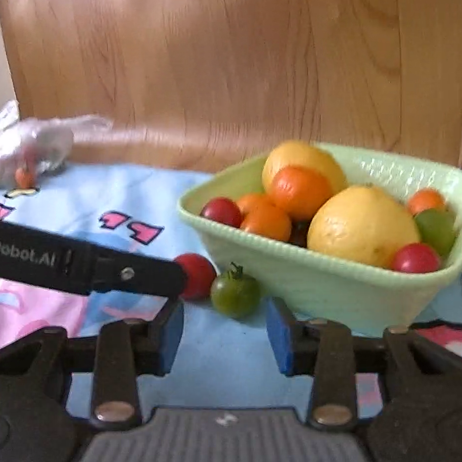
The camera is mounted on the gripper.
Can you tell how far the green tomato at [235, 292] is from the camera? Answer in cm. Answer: 19.7 cm
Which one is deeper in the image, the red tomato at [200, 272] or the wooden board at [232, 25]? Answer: The wooden board
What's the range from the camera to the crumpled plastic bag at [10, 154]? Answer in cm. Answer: 44.1 cm
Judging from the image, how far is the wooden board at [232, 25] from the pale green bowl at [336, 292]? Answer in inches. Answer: 12.4 in
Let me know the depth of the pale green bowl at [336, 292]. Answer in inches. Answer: 6.7 in
